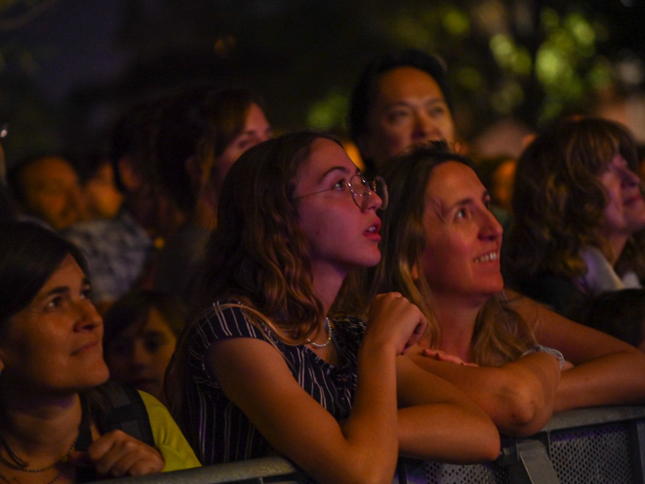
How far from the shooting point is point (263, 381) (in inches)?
199

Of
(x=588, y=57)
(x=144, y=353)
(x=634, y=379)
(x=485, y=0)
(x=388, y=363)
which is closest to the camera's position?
(x=388, y=363)

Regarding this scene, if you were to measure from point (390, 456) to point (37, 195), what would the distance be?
8330 millimetres

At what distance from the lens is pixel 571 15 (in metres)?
23.9

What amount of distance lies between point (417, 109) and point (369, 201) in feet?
10.9

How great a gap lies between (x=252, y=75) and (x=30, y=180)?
32.7m

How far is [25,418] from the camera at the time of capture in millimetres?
5328

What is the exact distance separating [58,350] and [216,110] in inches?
151

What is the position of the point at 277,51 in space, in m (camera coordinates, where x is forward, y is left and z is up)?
(45.72, 1.05, 4.41)

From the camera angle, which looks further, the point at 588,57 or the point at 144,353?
the point at 588,57

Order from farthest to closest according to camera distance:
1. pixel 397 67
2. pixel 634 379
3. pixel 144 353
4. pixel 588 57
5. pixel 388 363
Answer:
pixel 588 57 → pixel 397 67 → pixel 144 353 → pixel 634 379 → pixel 388 363

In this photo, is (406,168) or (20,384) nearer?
(20,384)

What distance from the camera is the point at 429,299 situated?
258 inches

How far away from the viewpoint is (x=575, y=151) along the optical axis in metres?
8.67

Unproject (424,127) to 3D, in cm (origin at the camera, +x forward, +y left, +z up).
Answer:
(908, -47, 53)

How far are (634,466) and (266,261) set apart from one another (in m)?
1.29

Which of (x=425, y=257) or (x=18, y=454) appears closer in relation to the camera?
(x=18, y=454)

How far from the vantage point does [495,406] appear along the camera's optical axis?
5.67 metres

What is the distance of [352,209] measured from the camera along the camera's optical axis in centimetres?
591

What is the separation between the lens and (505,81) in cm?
3486

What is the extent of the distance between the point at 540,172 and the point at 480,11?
26.5 metres

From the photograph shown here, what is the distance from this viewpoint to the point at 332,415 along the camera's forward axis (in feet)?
17.3

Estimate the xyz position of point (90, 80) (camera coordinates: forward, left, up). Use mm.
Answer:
(49120, 5765, 3997)
